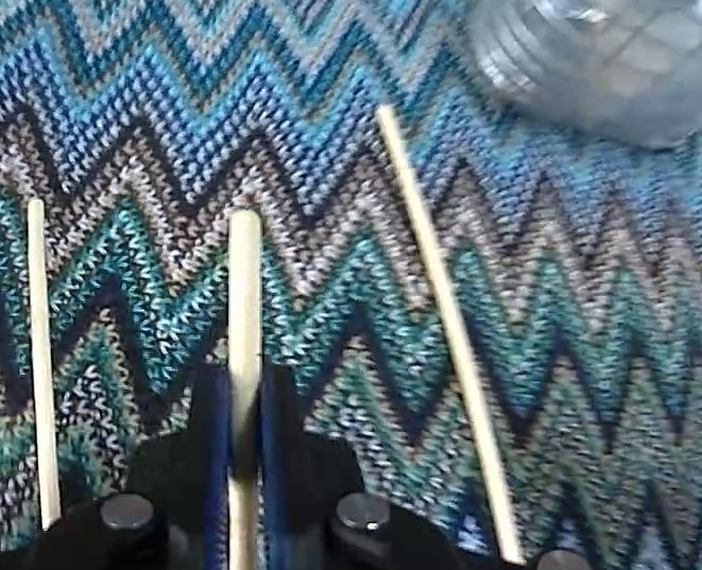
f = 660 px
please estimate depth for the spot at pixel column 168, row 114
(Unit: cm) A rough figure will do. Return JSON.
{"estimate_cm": 22}

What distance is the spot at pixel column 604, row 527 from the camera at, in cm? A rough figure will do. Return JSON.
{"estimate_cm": 23}

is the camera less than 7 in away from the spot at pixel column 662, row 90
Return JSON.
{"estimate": false}

